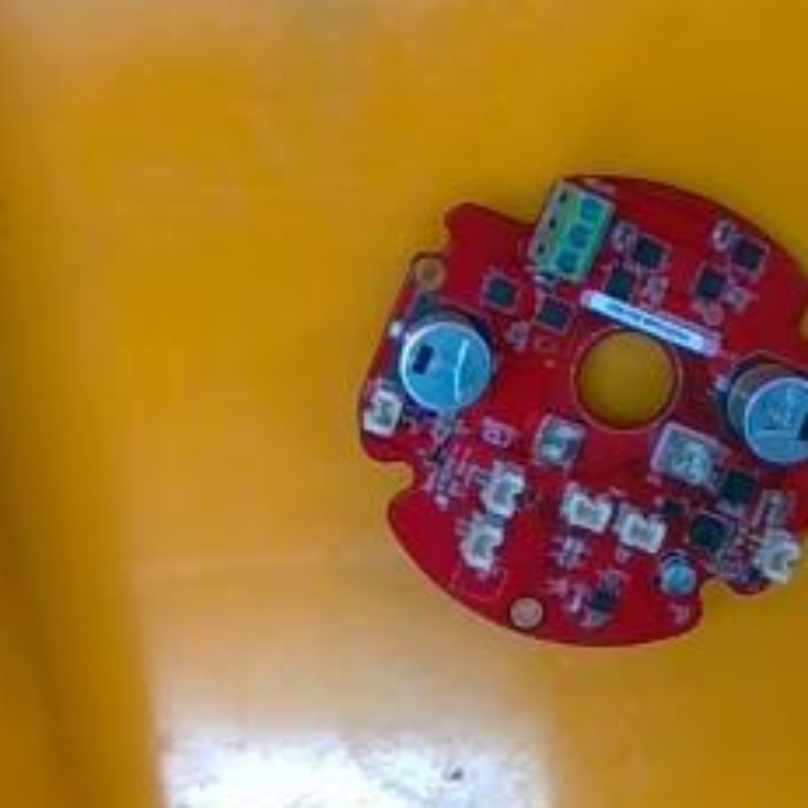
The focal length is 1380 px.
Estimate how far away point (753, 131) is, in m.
0.256
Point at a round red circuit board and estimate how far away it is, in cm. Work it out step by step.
Pixel: (484, 358)
Edges: (518, 627), (692, 192)
Size in the image = √((692 − 518)² + (627 − 192)²) = 469 px
Actual size ≈ 9.2 cm
Depth = focal length × actual size / size in the image = 1380 × 9.2 / 469 = 27.1 cm
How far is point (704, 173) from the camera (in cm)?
25.8
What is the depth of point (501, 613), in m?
0.275
